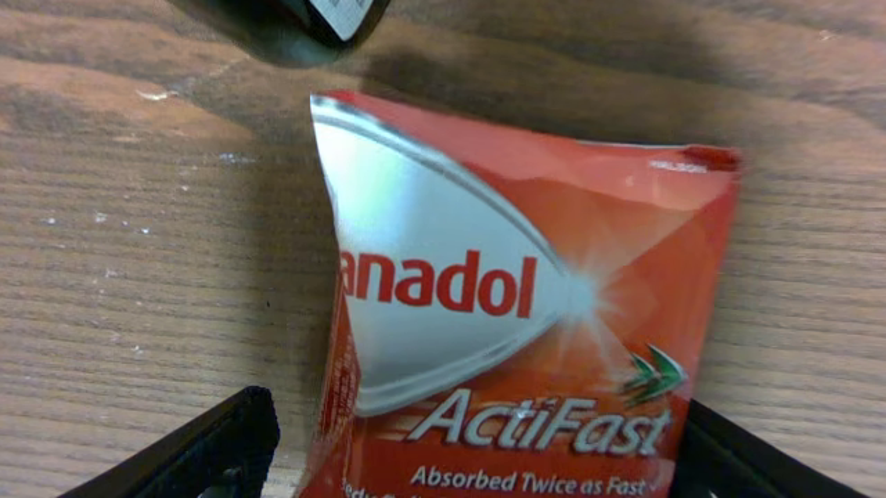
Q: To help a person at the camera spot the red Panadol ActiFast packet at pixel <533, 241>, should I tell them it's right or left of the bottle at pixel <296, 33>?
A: Right
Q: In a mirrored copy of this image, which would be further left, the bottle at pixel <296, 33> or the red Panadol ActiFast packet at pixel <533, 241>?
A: The red Panadol ActiFast packet
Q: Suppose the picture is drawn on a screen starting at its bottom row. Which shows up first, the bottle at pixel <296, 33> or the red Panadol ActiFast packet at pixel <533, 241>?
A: The red Panadol ActiFast packet
